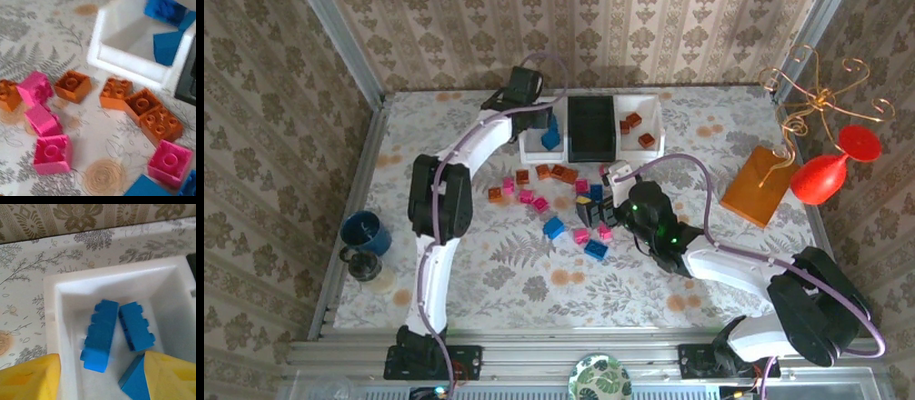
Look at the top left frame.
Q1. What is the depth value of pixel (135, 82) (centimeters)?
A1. Around 31.5 cm.

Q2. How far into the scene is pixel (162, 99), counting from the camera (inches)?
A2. Around 12.5 in.

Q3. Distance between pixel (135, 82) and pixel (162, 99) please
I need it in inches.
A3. Around 1.5 in.

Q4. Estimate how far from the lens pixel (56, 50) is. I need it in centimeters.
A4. Around 42.1 cm.

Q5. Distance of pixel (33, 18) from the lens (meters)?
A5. Around 0.497 m.

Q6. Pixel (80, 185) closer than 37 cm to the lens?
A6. Yep.

